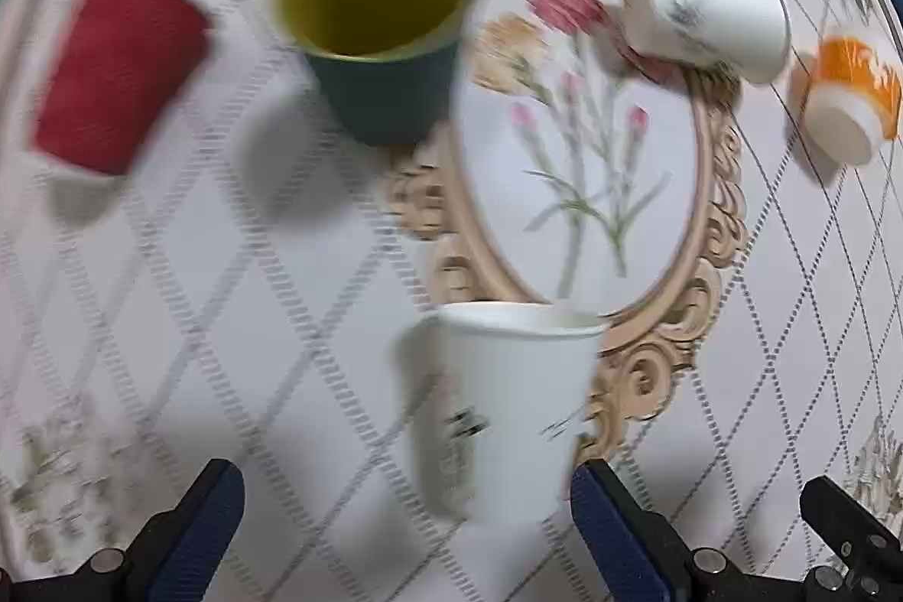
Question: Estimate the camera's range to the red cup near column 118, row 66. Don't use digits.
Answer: Seven inches

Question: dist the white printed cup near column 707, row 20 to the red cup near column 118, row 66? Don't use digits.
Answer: Thirteen inches

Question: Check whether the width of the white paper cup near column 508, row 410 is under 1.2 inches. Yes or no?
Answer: No

